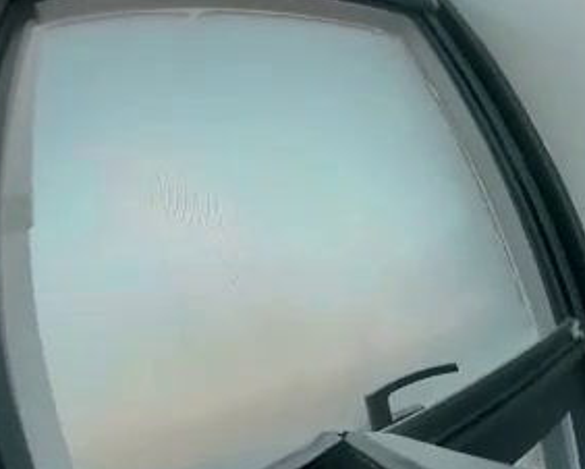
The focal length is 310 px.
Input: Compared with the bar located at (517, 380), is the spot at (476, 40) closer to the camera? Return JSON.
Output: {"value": false}
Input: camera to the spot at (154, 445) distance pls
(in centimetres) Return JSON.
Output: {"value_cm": 26.7}
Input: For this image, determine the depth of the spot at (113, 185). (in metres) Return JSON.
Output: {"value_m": 0.368}
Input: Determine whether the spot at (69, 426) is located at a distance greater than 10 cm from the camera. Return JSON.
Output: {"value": true}
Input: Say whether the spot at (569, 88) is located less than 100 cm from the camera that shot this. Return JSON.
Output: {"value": true}
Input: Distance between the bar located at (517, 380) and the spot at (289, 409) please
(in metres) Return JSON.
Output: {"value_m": 0.315}
